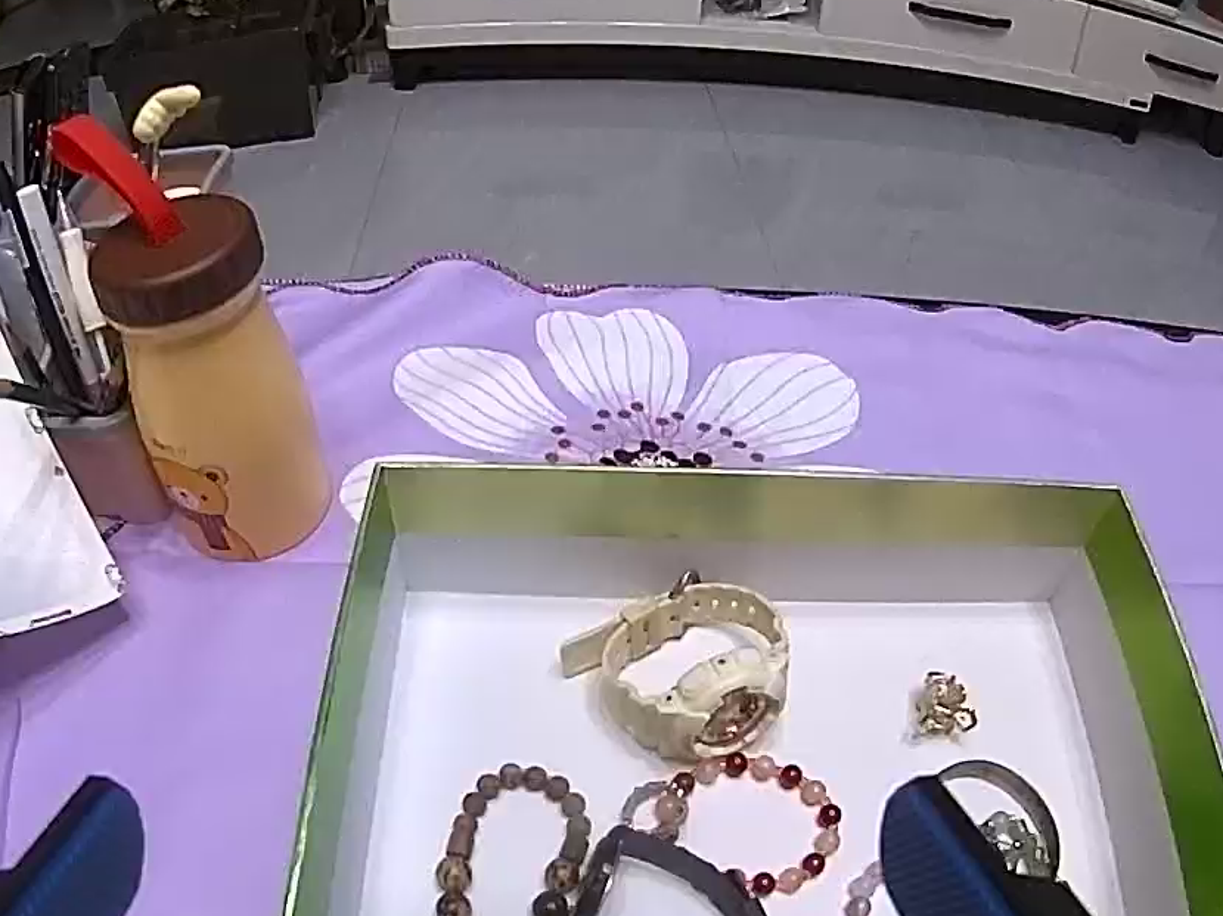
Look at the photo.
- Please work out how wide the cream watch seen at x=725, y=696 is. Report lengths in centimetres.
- about 6.4 cm
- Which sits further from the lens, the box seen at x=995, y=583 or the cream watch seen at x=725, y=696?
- the box
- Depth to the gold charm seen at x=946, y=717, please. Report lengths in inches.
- about 11.6 in
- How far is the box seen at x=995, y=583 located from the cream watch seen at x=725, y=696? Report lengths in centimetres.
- about 13.8 cm
